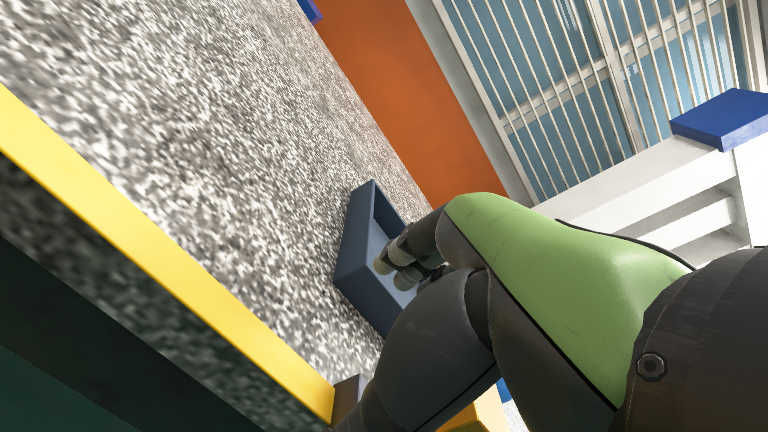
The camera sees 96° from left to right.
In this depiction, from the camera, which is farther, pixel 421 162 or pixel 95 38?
pixel 421 162

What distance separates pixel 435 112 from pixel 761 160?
2.143m

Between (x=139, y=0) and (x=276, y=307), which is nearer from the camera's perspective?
(x=276, y=307)

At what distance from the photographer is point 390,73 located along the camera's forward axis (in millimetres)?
2750

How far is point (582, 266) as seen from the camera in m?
0.065

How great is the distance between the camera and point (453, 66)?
2725mm

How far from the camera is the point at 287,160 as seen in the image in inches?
16.88

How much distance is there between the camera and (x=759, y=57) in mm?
2544

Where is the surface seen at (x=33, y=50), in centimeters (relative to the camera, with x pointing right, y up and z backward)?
(-20.4, 9.6, -20.3)

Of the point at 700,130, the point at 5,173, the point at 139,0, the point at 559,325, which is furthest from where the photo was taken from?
the point at 700,130

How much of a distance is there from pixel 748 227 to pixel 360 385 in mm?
3374

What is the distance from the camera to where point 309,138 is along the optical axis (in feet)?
1.762

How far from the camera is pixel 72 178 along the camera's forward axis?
18.1 centimetres

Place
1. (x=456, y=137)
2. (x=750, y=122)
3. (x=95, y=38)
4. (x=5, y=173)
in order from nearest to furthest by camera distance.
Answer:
(x=5, y=173), (x=95, y=38), (x=750, y=122), (x=456, y=137)

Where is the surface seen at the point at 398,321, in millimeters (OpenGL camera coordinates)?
(4, -30, -99)

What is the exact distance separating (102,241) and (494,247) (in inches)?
8.11

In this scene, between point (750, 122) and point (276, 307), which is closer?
point (276, 307)

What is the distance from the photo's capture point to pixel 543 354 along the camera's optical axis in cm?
6.0

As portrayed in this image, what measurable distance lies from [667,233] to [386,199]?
2.879 metres

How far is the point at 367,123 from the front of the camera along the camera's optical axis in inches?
41.04

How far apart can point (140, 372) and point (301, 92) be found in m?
0.490

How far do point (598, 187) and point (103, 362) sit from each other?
9.564 feet

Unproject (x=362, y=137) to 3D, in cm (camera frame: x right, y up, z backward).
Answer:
(-5.4, 19.8, -88.0)
